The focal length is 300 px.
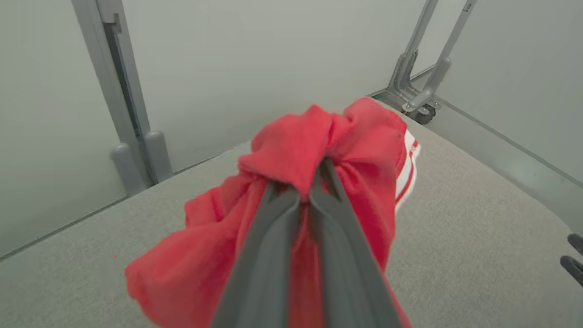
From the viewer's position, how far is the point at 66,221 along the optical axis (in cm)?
64.5

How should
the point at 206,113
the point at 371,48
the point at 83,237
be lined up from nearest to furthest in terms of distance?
the point at 83,237, the point at 206,113, the point at 371,48

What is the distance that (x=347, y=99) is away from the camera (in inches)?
38.67

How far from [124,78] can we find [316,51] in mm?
454

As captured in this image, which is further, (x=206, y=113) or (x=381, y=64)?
(x=381, y=64)

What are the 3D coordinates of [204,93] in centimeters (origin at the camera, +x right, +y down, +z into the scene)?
(-19.1, -15.5, 65.8)

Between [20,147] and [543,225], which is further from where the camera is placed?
[20,147]

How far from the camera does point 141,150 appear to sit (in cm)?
65.0

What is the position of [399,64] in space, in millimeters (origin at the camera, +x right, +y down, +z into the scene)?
(380, -350, 1009)

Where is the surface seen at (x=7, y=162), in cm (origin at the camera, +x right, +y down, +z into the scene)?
(-46.7, -0.2, 50.1)

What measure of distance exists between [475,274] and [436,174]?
17.1cm

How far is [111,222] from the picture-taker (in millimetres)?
398

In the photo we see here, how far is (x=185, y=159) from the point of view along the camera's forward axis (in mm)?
755

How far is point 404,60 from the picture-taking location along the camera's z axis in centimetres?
99.2

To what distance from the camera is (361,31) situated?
794 millimetres

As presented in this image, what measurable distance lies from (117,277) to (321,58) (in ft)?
2.18

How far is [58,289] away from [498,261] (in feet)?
1.74

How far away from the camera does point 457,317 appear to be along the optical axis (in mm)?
342

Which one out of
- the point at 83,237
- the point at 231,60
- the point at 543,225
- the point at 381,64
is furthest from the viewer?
the point at 381,64

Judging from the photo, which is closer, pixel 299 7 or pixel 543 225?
pixel 543 225

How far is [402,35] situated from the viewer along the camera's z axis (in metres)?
0.92

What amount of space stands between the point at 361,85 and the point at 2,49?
86.2 cm

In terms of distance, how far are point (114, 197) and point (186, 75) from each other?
320 mm
